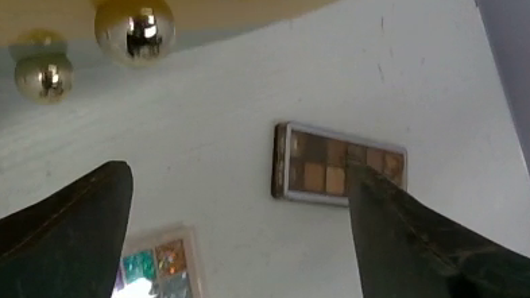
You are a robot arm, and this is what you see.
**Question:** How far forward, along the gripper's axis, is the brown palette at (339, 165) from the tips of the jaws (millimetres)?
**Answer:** 132

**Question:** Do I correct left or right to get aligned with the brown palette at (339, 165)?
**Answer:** right

